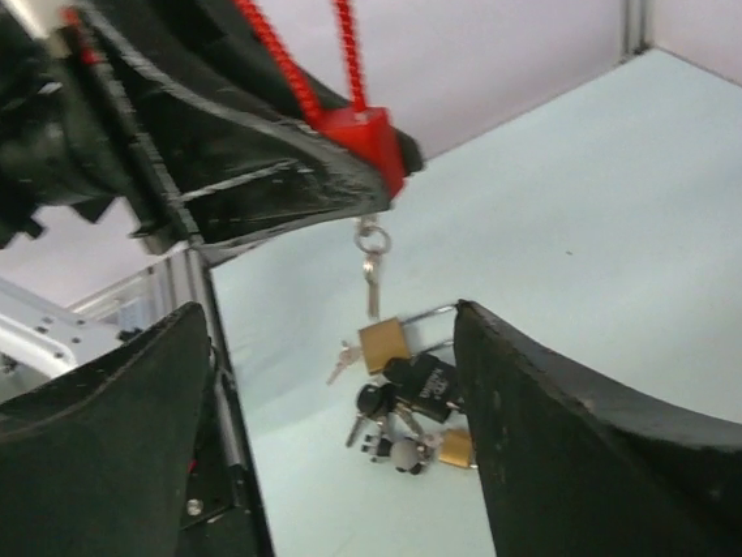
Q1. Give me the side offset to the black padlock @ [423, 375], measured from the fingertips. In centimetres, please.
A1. right by 8.5 centimetres

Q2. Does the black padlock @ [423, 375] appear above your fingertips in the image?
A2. no

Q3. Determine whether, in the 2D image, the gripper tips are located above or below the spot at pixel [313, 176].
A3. below

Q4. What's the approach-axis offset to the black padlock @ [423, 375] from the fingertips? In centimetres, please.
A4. approximately 16.0 centimetres

